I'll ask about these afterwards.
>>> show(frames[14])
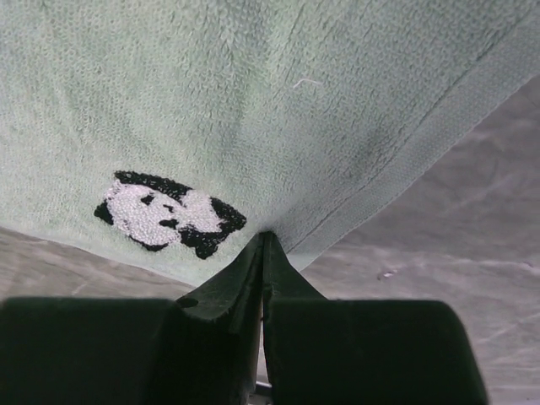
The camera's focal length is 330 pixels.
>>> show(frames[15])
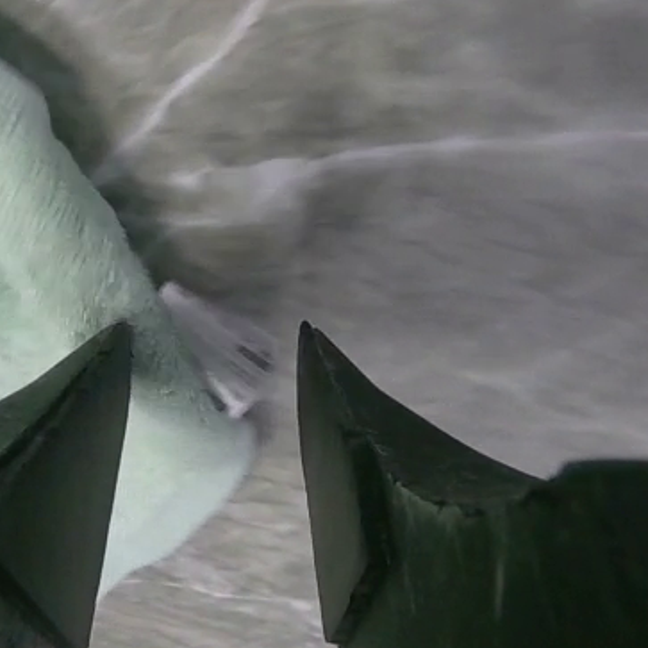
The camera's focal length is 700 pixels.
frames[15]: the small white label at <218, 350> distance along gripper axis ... 0.4 inches
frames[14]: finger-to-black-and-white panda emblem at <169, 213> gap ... 1.7 inches
